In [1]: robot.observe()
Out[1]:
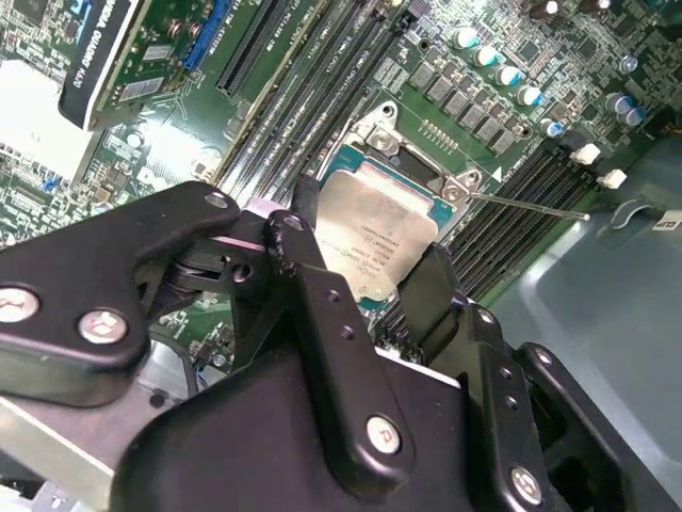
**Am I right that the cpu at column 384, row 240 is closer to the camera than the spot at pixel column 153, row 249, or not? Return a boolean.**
False

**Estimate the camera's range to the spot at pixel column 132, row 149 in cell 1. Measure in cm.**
21.3 centimeters

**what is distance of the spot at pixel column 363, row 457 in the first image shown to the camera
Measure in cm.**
5.6 centimeters

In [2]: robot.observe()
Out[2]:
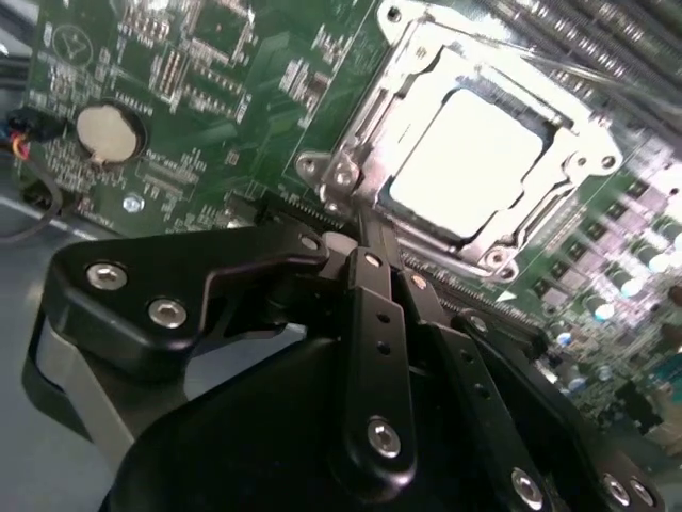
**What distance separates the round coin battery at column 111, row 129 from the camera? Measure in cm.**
14.4 centimeters

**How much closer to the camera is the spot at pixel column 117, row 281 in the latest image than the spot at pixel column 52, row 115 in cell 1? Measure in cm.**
12.5 centimeters

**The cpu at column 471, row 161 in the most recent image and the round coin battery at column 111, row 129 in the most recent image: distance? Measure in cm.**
12.6 centimeters

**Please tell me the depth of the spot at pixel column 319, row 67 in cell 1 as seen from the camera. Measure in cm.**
19.5 centimeters

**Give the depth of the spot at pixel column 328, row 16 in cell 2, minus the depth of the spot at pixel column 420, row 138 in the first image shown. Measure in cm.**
-7.9 centimeters

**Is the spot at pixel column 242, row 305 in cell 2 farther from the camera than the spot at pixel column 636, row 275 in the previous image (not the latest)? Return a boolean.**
False

